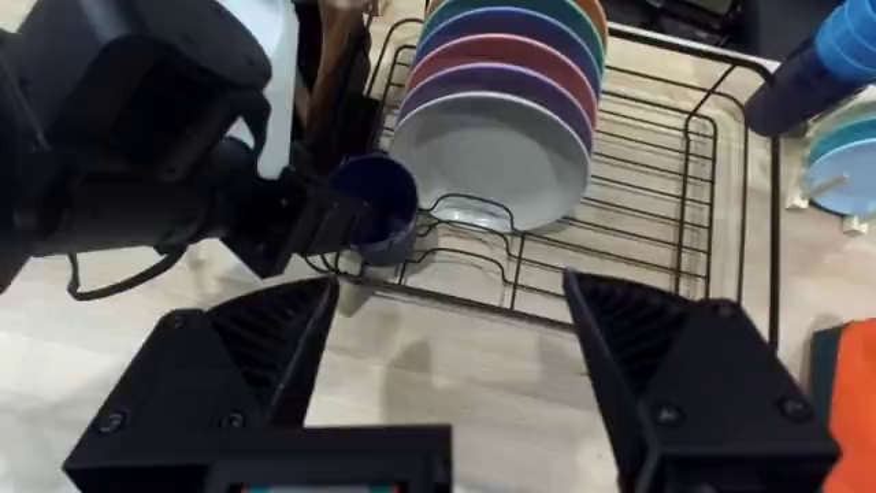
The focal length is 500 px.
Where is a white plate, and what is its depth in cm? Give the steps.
Pixel: (482, 144)
Edges: (393, 140), (587, 180)
Apparent span = √((587 − 393)² + (180 − 140)²) = 198 px
Real span ≈ 17.0 cm
Distance = focal length × real span / apparent span = 500 × 17.0 / 198 = 42.9 cm
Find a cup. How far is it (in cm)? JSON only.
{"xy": [370, 178], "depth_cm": 40.6}
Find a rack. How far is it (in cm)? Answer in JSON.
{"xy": [646, 233], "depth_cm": 53.2}
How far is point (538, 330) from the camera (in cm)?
49.2
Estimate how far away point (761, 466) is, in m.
0.105
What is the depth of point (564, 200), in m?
0.460
